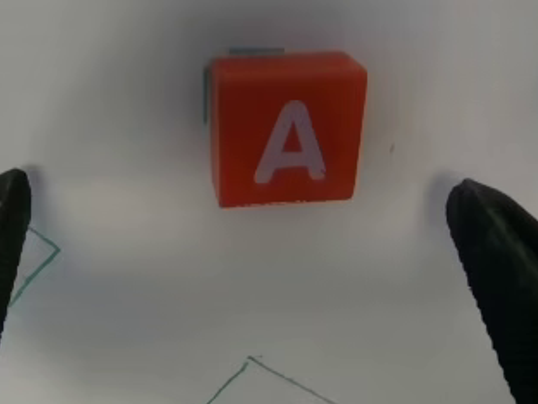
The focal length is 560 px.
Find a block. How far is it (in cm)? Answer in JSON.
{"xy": [283, 97], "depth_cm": 10.9}
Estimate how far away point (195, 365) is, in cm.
16.3
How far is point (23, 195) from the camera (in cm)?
12.3
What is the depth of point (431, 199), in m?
0.142
